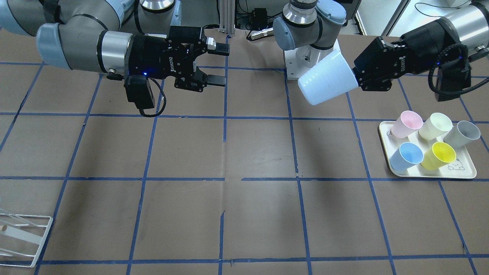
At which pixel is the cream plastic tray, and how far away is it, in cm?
(413, 155), 86.8 cm
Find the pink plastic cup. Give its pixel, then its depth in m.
(408, 122), 0.942 m
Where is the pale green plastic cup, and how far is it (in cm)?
(437, 123), 93.9 cm
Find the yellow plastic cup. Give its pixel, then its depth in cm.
(440, 154), 88.4 cm
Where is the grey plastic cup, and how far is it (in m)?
(459, 135), 0.896 m
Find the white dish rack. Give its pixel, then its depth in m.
(15, 233), 0.638 m
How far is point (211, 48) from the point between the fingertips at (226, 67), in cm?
6.2
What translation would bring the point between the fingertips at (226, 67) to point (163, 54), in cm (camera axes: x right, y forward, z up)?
-10.9, -4.2, 1.1
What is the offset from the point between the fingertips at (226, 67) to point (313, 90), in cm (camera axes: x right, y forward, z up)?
15.4, -4.9, -5.3
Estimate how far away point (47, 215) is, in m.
0.77
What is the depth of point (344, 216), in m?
0.81
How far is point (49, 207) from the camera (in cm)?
78.3
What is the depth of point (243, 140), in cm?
92.4
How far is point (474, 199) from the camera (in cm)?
85.7
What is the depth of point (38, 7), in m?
0.50
